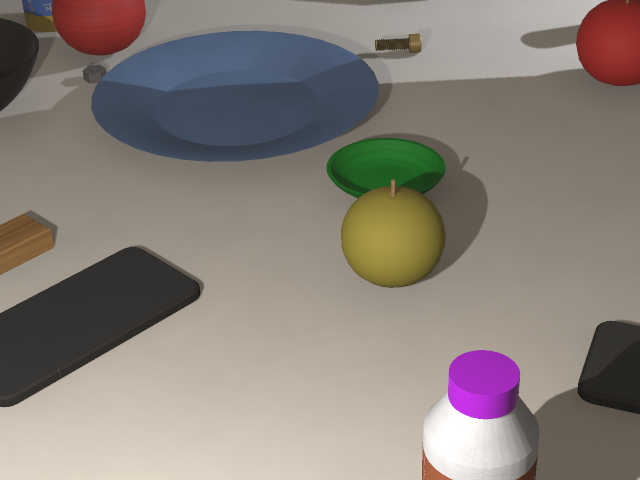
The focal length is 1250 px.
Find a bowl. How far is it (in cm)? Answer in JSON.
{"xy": [385, 165], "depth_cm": 86.9}
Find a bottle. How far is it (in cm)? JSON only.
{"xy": [480, 424], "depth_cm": 52.4}
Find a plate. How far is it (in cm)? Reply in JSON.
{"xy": [234, 96], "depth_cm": 96.3}
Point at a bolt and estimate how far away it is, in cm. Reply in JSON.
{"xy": [400, 44], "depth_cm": 102.3}
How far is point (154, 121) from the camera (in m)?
0.931
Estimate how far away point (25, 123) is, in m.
0.944
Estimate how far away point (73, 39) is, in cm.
101.1
